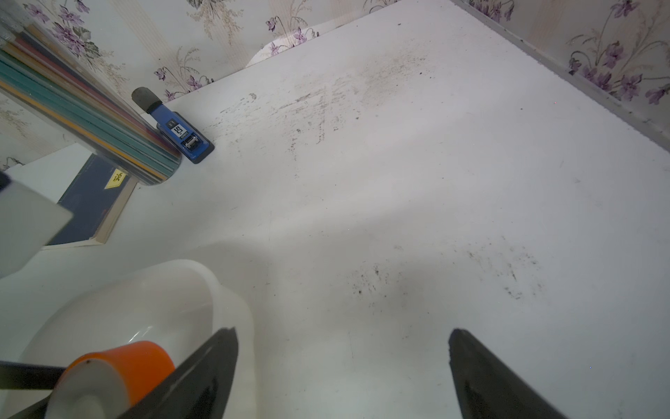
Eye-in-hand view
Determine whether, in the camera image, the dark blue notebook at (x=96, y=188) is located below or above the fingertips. above
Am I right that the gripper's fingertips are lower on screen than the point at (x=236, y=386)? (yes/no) no
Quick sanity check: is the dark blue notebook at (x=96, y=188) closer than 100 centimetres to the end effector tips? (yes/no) yes
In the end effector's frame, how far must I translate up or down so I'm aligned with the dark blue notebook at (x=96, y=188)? down 4.2 centimetres
